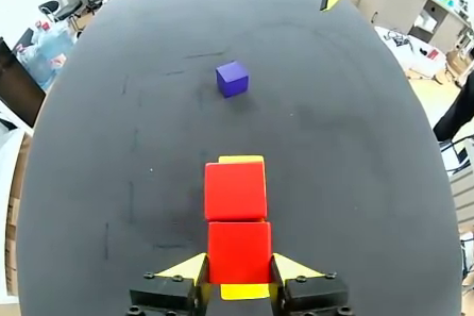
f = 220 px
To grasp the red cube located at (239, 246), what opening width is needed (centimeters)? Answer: about 3.0 centimeters
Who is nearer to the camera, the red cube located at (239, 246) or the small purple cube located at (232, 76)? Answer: the red cube
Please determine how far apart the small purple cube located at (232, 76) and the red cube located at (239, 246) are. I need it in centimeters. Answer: about 21.9 centimeters
